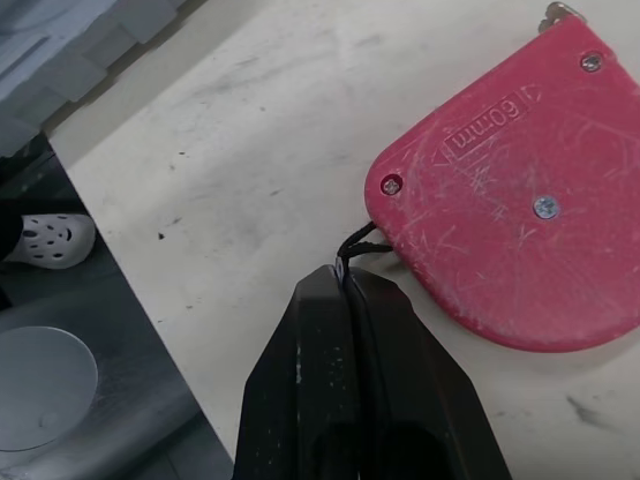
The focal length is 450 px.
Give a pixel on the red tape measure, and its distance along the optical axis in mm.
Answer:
(513,220), 88 mm

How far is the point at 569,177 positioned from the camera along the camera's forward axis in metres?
0.088

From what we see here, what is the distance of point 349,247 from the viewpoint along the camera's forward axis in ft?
0.338

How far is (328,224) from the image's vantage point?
0.355 feet

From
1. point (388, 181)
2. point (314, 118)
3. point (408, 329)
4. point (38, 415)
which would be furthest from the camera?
point (38, 415)

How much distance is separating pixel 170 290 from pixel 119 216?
0.026 m

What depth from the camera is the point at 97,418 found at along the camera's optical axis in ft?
0.646

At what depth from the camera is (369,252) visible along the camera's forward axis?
4.04 inches

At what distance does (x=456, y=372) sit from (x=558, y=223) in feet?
0.125

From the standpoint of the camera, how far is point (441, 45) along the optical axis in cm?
11.0

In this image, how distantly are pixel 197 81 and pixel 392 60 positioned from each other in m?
0.052

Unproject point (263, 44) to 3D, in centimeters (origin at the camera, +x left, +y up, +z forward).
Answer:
(1.5, 5.2, 11.9)

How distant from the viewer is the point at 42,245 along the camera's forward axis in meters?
0.848

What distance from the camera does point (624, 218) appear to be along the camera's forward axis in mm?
85

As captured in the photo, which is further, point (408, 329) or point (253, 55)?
point (253, 55)

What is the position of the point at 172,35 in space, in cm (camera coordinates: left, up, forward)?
(4.1, 5.7, 12.4)

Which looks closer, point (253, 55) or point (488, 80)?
point (488, 80)
